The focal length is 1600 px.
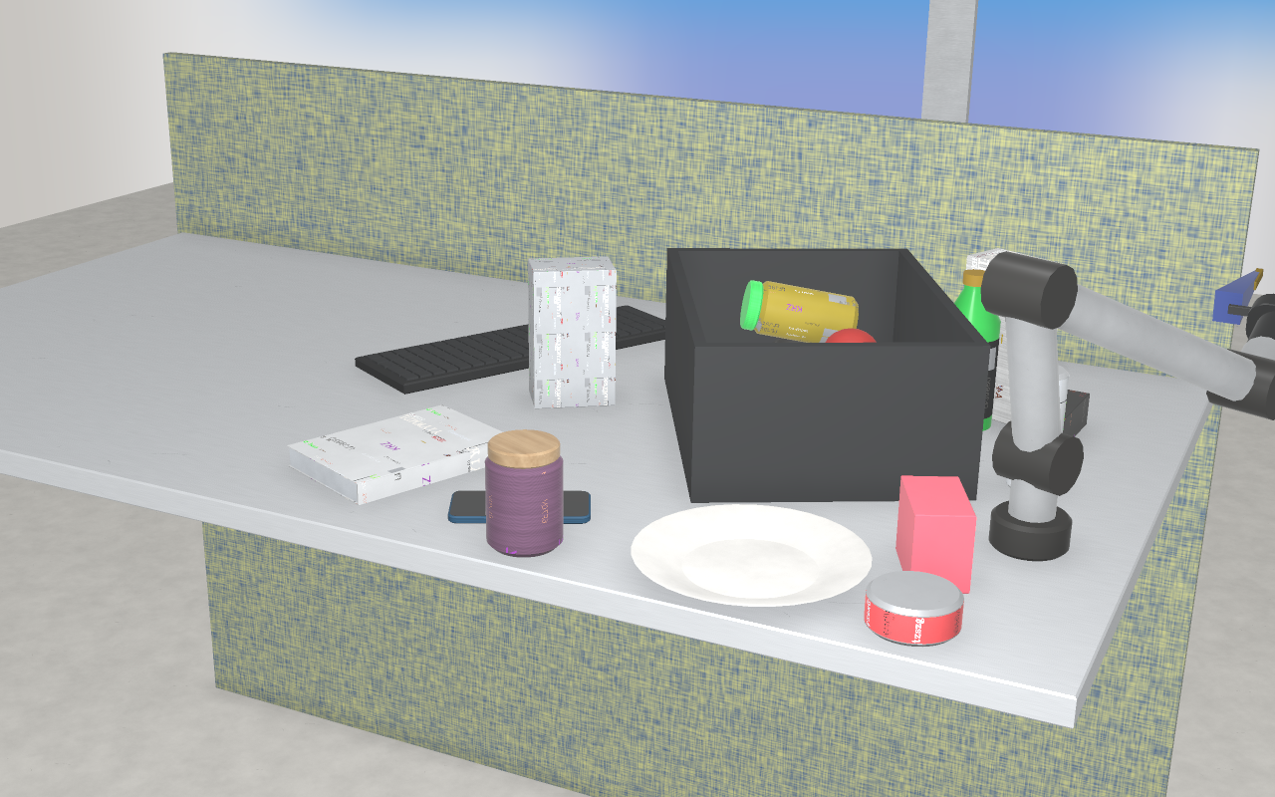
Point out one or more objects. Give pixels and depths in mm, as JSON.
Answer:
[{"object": "jar", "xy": [796, 312], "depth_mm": 1844}, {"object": "keyboard", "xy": [486, 354], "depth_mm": 2071}]

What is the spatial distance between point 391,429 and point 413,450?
0.07 m

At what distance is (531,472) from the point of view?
1501 millimetres

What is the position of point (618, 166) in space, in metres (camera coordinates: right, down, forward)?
(-0.028, -0.337, 2.332)

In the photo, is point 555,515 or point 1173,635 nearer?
point 555,515

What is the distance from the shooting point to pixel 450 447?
5.692 ft

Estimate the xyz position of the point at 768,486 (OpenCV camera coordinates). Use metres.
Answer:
(0.136, 0.091, 1.661)

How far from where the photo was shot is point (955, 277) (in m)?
2.16

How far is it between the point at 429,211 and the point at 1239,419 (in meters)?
2.87

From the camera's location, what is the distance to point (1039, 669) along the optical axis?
1.34 meters

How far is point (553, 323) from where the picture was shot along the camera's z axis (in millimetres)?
1893

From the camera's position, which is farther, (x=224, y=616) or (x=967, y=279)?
(x=224, y=616)

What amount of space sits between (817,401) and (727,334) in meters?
0.39

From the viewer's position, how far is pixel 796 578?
1.49 meters

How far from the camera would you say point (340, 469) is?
1672mm

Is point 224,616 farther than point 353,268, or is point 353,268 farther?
point 224,616

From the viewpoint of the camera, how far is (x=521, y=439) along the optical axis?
153.1 cm

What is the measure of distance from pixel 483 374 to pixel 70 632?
1611 millimetres
